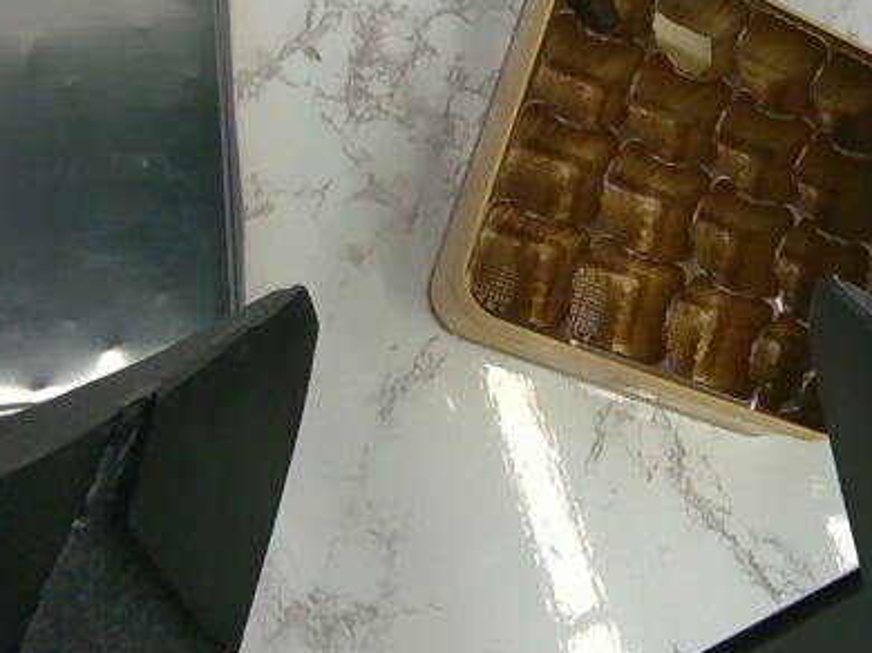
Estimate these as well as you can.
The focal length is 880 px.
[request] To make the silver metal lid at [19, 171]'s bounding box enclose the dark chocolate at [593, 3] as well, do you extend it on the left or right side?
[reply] Right.
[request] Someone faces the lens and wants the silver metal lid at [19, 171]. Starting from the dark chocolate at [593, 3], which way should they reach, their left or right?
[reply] Right.
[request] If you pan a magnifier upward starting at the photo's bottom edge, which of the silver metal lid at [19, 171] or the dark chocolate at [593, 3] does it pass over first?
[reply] The silver metal lid.
